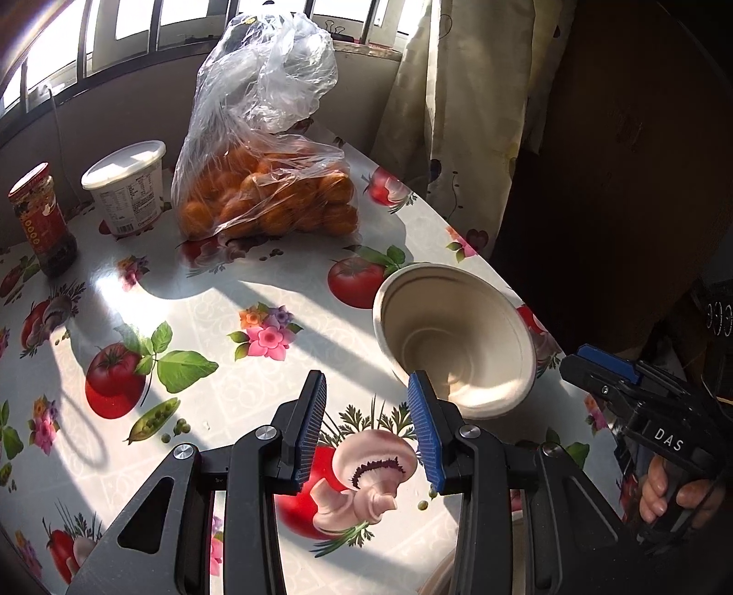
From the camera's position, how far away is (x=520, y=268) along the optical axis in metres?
0.854

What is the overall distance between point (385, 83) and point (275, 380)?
2.084 ft

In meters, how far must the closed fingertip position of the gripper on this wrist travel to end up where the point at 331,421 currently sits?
0.070

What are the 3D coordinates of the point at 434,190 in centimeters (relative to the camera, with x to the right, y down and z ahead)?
(11.8, -19.7, 43.4)

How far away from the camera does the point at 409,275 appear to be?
0.215 m

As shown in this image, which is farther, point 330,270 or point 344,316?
point 330,270

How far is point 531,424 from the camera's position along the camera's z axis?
0.204 meters

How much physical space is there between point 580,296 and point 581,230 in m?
0.212

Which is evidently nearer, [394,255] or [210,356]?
[210,356]

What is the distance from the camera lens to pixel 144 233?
254 millimetres

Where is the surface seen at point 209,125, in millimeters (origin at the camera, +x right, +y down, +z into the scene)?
(-149, -175, 198)

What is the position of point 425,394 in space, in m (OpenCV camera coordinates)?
(0.022, 0.031, 0.097)

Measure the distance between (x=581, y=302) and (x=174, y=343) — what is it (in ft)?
3.280

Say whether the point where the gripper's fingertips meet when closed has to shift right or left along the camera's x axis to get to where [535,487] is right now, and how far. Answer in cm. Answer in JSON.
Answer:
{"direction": "right", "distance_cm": 4.6}

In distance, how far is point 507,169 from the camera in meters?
0.385

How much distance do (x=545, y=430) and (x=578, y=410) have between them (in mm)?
61

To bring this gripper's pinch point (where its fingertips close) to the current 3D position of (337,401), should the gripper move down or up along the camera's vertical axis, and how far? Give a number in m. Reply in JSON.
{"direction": "down", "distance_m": 0.032}

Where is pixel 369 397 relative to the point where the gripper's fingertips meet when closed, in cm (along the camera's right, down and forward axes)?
(0.3, 3.0, 6.8)

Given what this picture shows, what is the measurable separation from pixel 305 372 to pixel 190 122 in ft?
0.855

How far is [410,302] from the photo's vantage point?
0.723 feet

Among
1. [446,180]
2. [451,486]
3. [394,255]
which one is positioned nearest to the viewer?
[451,486]

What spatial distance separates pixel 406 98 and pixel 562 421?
0.615 m

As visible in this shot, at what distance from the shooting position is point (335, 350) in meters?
0.217

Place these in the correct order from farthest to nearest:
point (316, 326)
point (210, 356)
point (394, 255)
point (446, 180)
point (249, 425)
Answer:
point (446, 180) → point (394, 255) → point (316, 326) → point (210, 356) → point (249, 425)

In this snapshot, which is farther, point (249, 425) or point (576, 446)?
point (576, 446)

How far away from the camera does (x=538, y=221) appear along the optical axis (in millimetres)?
744

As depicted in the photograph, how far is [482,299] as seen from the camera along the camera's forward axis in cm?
22.8
